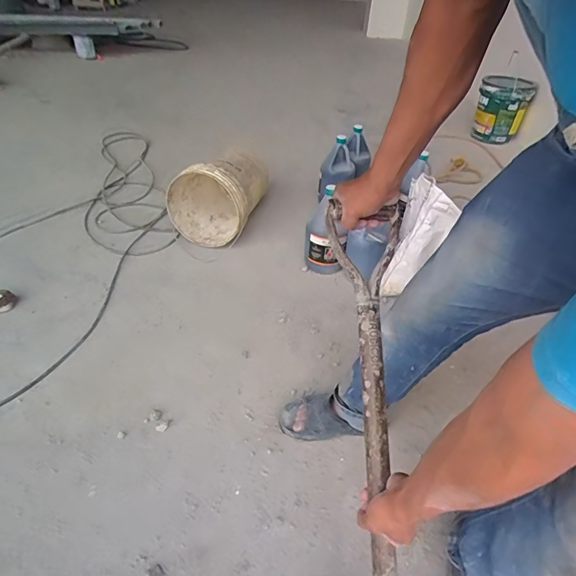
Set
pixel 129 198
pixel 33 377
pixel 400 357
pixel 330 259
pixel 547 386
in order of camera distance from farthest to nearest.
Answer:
pixel 129 198, pixel 330 259, pixel 33 377, pixel 400 357, pixel 547 386

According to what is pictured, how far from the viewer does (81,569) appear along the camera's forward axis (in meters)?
0.772

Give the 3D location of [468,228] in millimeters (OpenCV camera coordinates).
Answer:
(267, -88, 617)

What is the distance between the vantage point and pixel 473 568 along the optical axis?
0.704 meters

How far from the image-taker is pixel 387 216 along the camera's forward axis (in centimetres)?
65.7

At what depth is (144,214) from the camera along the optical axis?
1.645 m

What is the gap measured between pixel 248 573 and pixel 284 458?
0.771 ft

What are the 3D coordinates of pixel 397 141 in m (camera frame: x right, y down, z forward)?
(0.146, -0.197, 0.557)

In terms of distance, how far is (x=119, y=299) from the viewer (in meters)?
1.297

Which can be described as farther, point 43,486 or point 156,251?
point 156,251

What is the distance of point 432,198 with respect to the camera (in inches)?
47.24

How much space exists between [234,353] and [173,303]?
277mm

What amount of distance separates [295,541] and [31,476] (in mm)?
578

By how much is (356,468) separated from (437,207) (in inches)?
29.13

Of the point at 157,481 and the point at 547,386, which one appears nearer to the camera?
the point at 547,386

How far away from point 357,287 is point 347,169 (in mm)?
1163

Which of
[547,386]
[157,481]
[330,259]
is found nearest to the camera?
[547,386]

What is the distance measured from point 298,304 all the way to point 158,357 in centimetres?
45.0

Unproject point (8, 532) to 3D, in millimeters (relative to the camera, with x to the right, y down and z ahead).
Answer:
(-533, 466, 791)

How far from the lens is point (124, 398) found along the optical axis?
105.9 cm

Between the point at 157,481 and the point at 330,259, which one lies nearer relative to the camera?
the point at 157,481

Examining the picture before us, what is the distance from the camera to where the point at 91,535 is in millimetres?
814

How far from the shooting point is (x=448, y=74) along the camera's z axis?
484mm
